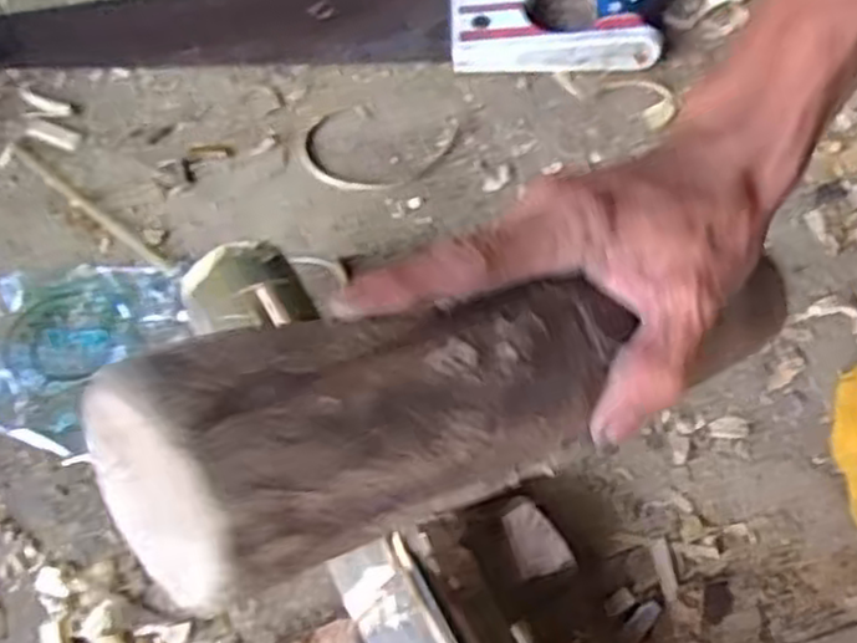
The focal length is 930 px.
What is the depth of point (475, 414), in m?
0.260
